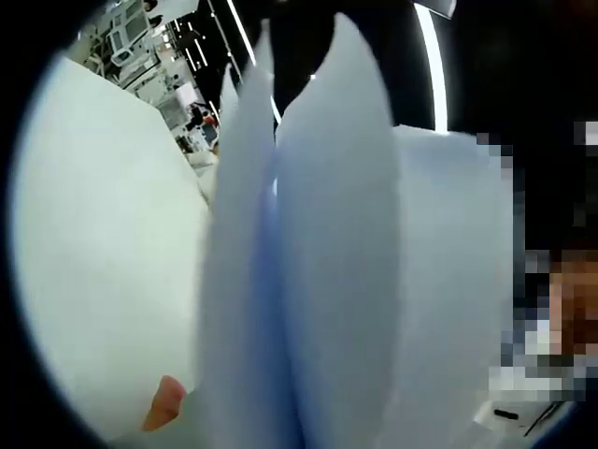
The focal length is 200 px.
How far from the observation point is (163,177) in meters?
0.277

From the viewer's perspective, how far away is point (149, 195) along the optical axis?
17.8 centimetres

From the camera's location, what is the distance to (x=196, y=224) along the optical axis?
1.112 ft

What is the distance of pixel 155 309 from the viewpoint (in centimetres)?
8.7

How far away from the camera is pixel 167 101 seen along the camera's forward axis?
1.735 metres

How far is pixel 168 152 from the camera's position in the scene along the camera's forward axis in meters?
0.432

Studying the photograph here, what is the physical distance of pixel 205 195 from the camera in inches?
26.46
